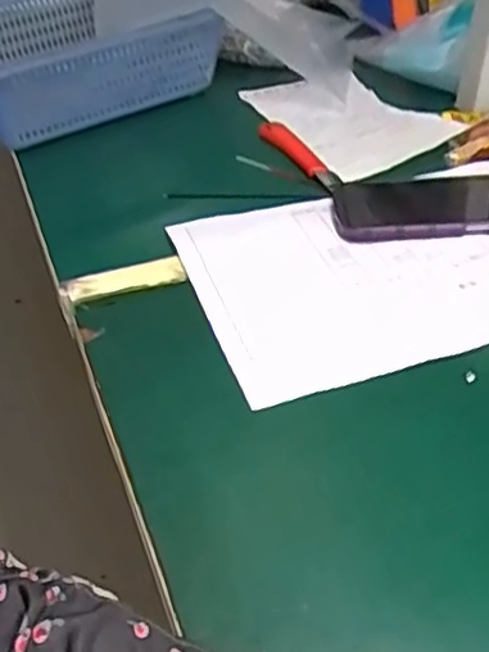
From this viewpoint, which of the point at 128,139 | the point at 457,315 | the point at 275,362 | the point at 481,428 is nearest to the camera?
the point at 481,428

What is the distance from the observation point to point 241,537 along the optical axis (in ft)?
1.548

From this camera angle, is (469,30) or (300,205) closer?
(300,205)

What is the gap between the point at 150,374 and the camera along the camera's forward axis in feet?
1.671

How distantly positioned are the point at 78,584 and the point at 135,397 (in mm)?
206

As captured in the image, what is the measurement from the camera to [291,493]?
1.561 feet

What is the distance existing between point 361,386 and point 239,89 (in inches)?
19.06

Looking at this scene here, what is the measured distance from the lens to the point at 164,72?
81.1 centimetres

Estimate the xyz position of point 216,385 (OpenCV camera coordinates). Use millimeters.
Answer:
(-18, 38, 497)

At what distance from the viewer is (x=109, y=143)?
844mm

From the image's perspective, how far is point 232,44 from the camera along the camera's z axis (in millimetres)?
908

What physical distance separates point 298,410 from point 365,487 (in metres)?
0.062

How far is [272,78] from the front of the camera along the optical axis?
3.027 ft

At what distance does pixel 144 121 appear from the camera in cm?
84.6

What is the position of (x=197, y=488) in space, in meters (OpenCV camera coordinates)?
(-0.030, 0.101, 0.481)

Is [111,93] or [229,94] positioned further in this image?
[229,94]

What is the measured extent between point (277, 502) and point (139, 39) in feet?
1.594

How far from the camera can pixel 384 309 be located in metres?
0.555

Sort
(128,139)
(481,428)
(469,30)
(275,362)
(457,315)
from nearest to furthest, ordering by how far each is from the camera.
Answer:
1. (481,428)
2. (457,315)
3. (275,362)
4. (469,30)
5. (128,139)

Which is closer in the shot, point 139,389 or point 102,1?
point 139,389

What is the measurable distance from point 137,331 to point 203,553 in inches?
6.21

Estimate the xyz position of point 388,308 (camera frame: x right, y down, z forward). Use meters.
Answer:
(0.101, -0.012, 0.555)

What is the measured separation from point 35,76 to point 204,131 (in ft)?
0.716
